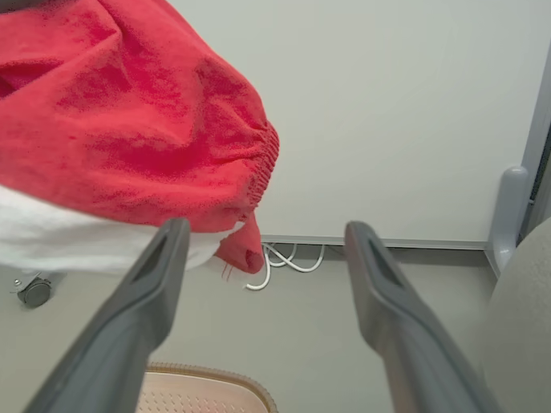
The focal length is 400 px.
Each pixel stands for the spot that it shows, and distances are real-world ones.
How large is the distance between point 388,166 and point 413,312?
2.158ft

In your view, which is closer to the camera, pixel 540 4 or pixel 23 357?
pixel 540 4

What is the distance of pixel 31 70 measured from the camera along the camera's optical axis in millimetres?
134

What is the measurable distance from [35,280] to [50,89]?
84.2 cm

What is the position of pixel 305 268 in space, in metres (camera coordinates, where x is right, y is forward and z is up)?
(0.063, 0.851, -0.134)

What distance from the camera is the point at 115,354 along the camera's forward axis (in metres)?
0.069

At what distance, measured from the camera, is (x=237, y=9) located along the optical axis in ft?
1.988

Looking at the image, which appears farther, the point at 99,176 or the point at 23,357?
the point at 23,357

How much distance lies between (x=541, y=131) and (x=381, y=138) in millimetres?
250

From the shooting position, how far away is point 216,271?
0.867m

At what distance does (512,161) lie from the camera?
2.164 feet

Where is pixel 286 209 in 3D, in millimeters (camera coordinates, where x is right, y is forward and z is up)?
(21, 792, -7)

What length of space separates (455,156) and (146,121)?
2.081 ft

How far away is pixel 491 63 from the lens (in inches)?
23.00

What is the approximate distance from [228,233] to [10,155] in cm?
8.6

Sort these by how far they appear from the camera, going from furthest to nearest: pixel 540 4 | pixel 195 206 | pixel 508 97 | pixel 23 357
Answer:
pixel 23 357
pixel 508 97
pixel 540 4
pixel 195 206

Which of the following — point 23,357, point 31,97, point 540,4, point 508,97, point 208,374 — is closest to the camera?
point 31,97

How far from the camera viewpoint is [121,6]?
155 millimetres

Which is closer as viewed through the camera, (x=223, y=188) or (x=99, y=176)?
(x=99, y=176)

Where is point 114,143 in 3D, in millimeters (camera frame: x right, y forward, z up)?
(-57, 137, 22)

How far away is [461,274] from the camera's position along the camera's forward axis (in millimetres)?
798

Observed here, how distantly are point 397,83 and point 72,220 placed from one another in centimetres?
59.4

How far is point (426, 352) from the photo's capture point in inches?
2.65
